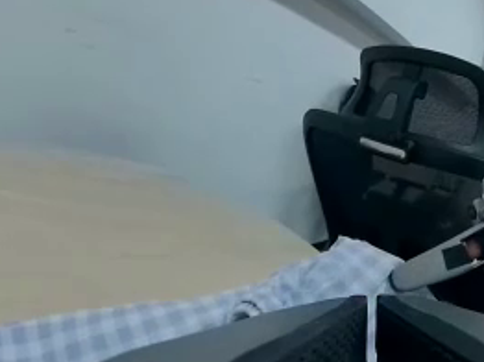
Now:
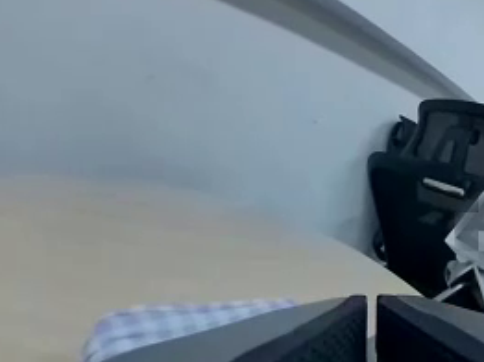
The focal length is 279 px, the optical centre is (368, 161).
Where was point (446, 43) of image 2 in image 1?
[408, 4]
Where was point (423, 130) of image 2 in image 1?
[366, 84]
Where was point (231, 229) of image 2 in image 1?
[133, 197]
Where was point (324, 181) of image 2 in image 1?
[270, 147]
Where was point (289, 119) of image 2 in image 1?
[229, 77]
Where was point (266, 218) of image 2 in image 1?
[181, 185]
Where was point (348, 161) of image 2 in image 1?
[295, 126]
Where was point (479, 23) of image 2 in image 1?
out of view
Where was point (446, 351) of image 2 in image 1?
on the gripper
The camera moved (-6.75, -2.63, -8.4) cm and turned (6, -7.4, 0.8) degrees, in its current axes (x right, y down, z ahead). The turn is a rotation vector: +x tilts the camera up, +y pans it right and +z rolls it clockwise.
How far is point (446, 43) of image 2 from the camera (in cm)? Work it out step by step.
Same point in image 1: (408, 4)
Lens distortion: too large to triangulate
Estimated depth ≈ 165.2 cm
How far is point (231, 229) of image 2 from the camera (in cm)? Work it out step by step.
Same point in image 1: (133, 197)
Lens distortion: too large to triangulate
Estimated depth ≈ 49.1 cm
